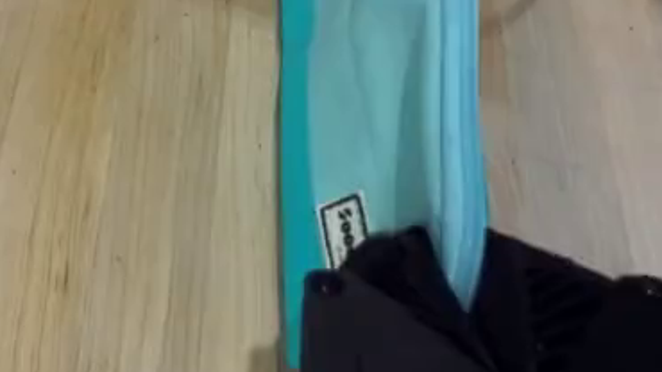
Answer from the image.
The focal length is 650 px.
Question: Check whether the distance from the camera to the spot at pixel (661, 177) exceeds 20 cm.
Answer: yes

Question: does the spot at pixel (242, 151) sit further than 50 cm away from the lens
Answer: no

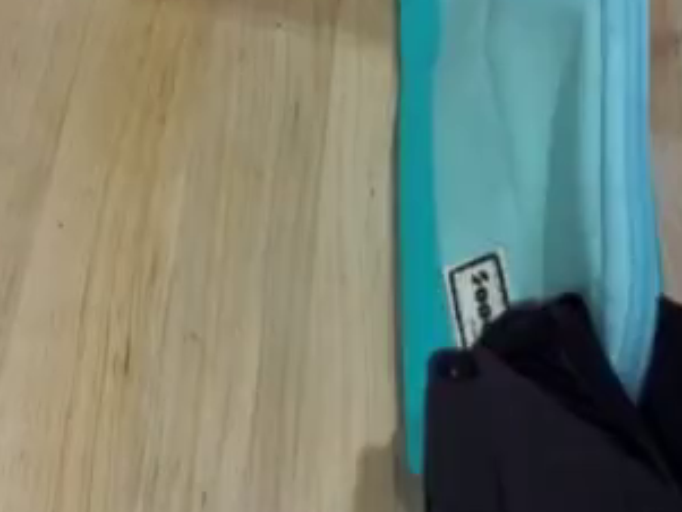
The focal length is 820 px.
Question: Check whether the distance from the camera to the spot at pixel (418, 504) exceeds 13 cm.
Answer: yes

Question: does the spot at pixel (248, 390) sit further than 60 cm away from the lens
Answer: no

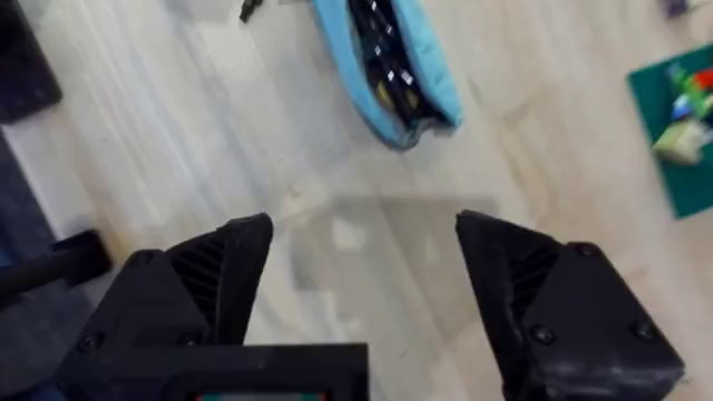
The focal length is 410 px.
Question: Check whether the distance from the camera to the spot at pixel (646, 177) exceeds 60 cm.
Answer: no

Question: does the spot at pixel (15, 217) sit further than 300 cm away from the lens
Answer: no

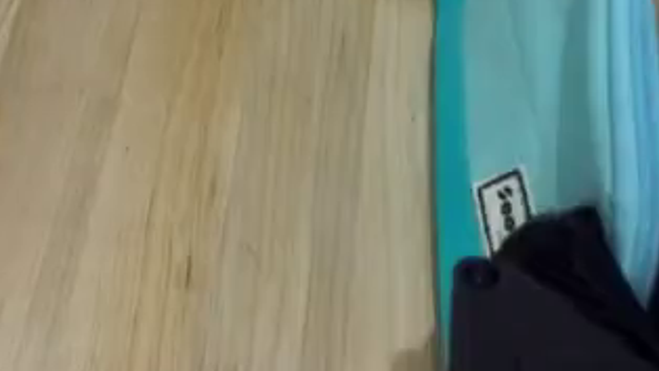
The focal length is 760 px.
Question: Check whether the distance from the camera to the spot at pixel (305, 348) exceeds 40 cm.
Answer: no

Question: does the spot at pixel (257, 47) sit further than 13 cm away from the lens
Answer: yes

